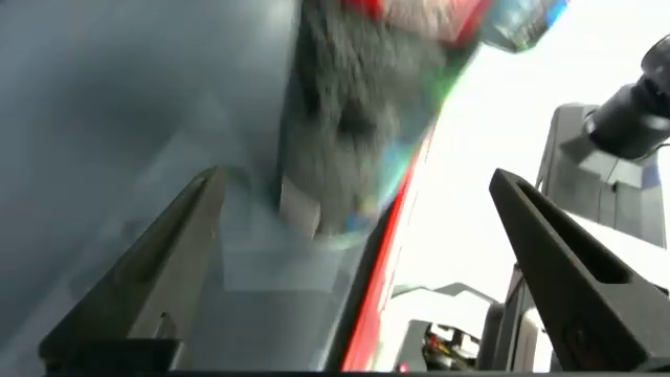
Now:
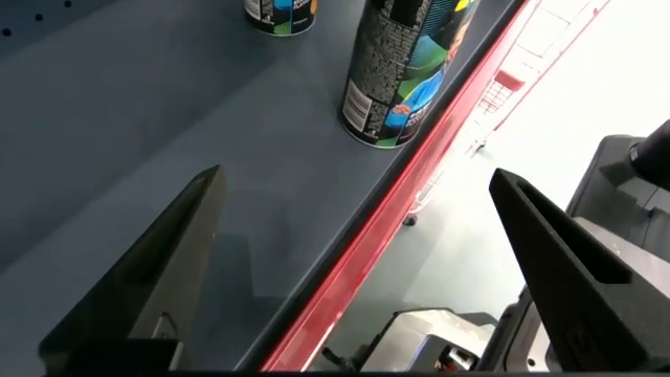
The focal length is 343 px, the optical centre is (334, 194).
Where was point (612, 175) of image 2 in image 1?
[573, 151]
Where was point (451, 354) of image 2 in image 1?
[433, 329]
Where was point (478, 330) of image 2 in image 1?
[454, 300]
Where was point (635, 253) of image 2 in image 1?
[613, 238]
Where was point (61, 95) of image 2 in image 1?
out of view
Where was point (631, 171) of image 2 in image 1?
[591, 143]
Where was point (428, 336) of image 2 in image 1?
[410, 322]
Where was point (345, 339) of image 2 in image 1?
hidden
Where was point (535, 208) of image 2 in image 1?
on the gripper
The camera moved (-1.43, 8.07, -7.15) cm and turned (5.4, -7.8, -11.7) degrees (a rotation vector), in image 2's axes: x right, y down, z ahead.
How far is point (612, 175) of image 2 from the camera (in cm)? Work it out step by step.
Same point in image 1: (573, 151)
Lens distortion: small
Corrected for the turn = (573, 151) rotated by (-5.4, 7.8, 11.7) degrees = (651, 240)
Disparity in y = 240 − 175 = 65 px
Pixels from centre = 240 − 194 = 46 px
Depth = (focal length × move down − pixels from centre × move ahead) / disparity = (343 × 8.07 − 46 × (-7.15)) / 65 = (2768.01 − (-328.9)) / 65 = 3096.91 / 65 = 47.6 cm
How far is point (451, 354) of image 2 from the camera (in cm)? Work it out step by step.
Same point in image 1: (433, 329)
Lens distortion: small
Corrected for the turn = (433, 329) rotated by (-5.4, 7.8, 11.7) degrees = (455, 399)
Disparity in y = 399 − 354 = 45 px
Pixels from centre = 399 − 194 = 205 px
Depth = (focal length × move down − pixels from centre × move ahead) / disparity = (343 × 8.07 − 205 × (-7.15)) / 45 = (2768.01 − (-1465.75)) / 45 = 4233.76 / 45 = 94.1 cm
